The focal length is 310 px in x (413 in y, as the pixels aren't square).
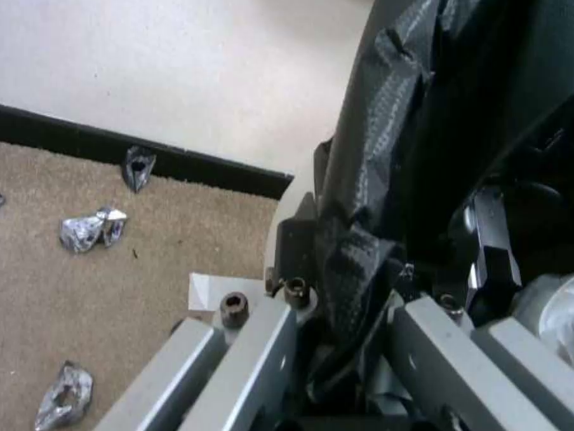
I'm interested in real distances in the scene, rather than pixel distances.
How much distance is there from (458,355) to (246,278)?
502 mm

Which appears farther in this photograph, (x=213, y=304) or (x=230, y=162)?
(x=230, y=162)

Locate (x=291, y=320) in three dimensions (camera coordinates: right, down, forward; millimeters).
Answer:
(1, 23, 92)

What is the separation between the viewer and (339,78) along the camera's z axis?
0.522 meters

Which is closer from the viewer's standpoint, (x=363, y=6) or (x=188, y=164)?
(x=363, y=6)

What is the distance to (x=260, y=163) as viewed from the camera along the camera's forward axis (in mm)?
623

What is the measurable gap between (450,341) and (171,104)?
530 mm

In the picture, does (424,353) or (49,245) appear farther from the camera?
(49,245)

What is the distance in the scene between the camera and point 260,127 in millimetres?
568

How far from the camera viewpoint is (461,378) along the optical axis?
0.225 feet

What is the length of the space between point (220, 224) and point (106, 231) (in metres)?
0.189

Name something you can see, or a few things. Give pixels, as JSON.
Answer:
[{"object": "trash bin", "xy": [282, 204]}]

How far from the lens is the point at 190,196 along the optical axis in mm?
604

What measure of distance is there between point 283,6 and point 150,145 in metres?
0.301

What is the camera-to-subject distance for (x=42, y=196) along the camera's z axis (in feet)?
1.640

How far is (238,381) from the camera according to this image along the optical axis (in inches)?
2.79

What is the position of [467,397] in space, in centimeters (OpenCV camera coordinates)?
(4.0, 3.1, 6.8)

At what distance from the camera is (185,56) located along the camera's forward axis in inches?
18.78
